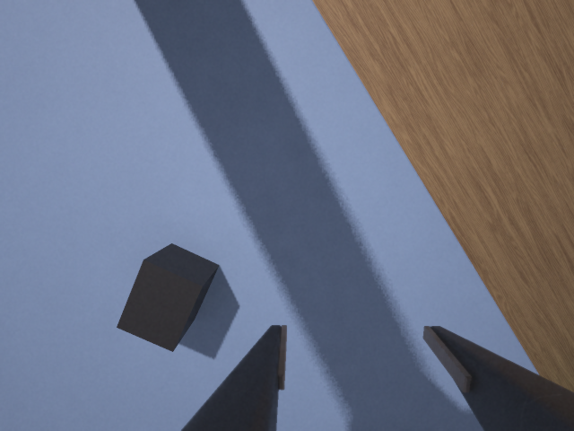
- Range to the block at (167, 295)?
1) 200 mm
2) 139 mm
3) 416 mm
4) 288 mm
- 1
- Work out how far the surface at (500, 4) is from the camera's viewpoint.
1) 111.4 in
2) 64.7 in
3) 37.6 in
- 3
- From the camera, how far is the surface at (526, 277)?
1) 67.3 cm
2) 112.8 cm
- 2
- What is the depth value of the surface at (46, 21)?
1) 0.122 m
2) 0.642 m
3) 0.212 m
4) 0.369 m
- 3
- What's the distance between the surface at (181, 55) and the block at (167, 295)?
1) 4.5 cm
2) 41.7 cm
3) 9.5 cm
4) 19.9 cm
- 4
